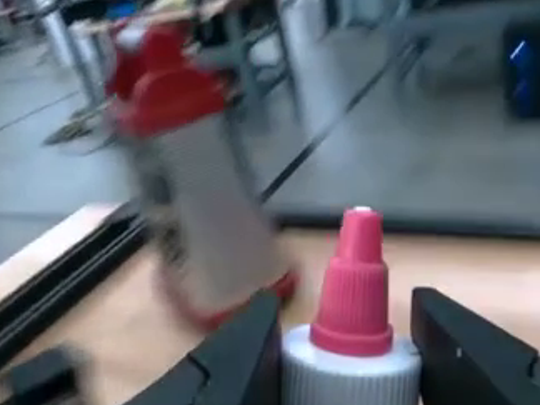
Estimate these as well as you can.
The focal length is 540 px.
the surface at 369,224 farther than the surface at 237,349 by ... 0.02 m
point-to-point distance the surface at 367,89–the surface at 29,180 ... 2.38 m
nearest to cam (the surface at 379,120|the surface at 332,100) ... The surface at 379,120
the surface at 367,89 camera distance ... 3.81 m
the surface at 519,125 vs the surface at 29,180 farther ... The surface at 29,180
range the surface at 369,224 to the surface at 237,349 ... 0.03 m
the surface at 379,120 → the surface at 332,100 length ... 0.62 m
